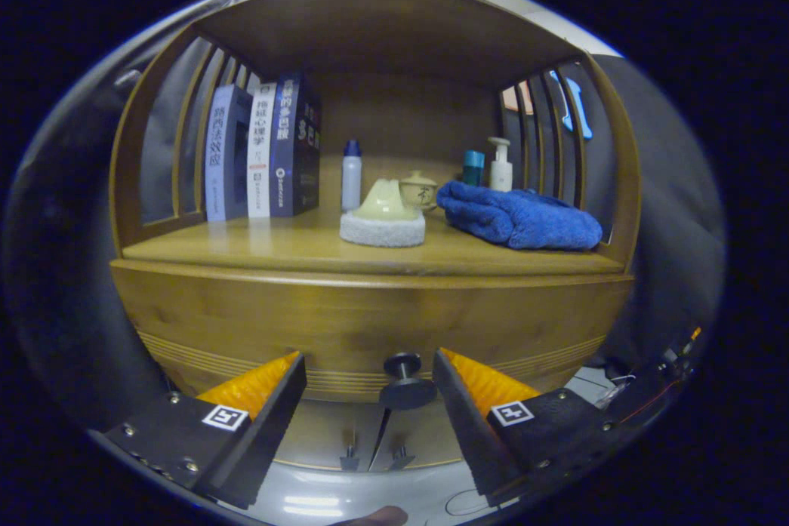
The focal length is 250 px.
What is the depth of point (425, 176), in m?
0.469
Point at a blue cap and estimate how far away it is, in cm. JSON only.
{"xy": [352, 148], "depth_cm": 35.6}
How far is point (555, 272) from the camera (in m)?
0.166
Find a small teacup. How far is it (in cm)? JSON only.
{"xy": [418, 190], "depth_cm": 37.2}
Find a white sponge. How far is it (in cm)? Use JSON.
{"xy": [383, 228], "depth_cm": 18.9}
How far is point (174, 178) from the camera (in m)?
0.214
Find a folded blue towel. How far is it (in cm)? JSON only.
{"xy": [519, 216], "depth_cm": 19.1}
